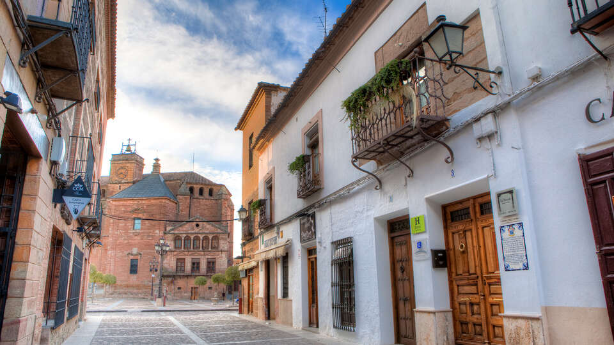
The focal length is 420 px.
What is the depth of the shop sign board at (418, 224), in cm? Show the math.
Edge pixels: (418, 215), (418, 233)
Physical size ≈ 30.8 cm
Size in pixels = 233 - 215 = 18 px
Depth = focal length · physical size / size in pixels = 420 · 30.8 / 18 = 718.7 cm
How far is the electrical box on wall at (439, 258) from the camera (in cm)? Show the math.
Edge pixels: (439, 249), (439, 268)
Physical size ≈ 30.3 cm
Size in pixels = 268 - 249 = 19 px
Depth = focal length · physical size / size in pixels = 420 · 30.3 / 19 = 669.8 cm
